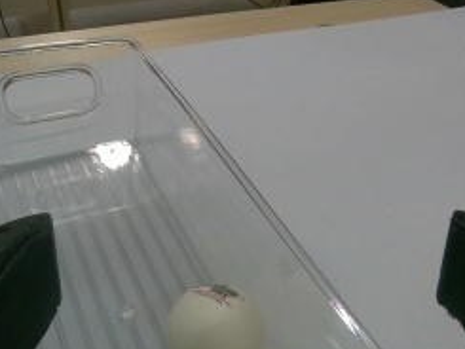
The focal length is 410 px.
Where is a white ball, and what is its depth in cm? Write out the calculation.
Position in the image: (217, 327)
Edges: (167, 335), (264, 335)
Size in the image = 264 - 167 = 97 px
Physical size ≈ 3.8 cm
Depth = focal length × physical size / size in the image = 410 × 3.8 / 97 = 16.1 cm
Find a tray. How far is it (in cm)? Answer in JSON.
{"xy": [84, 145], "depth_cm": 27.0}
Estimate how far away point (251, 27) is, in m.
0.472
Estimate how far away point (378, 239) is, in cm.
24.8
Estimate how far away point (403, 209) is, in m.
0.268
